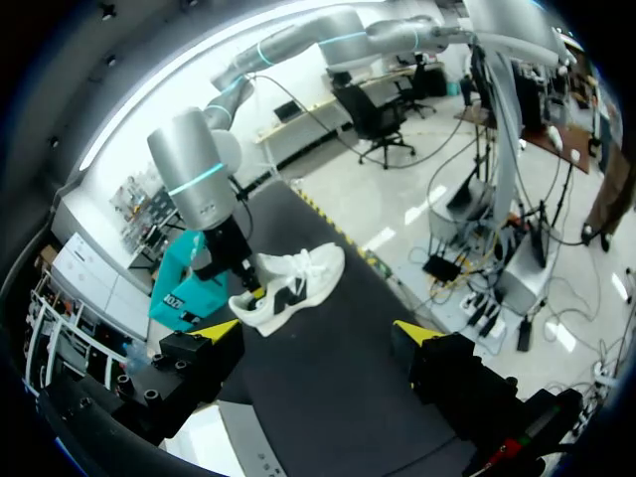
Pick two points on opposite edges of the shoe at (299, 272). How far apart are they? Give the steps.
True span ≈ 28.5 cm
Endpoints: (234, 313), (340, 248)
Apparent span = √((340 - 234)² + (313 - 248)²) = 124 px
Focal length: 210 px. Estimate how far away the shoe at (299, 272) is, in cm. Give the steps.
Depth = focal length × true span / apparent span = 210 × 28.5 / 124 = 48.3 cm
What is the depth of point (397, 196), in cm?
170.3
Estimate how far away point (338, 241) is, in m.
0.57
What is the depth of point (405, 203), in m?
1.61
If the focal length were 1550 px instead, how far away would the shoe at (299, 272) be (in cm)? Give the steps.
Depth = focal length × true span / apparent span = 1550 × 28.5 / 124 = 356.2 cm
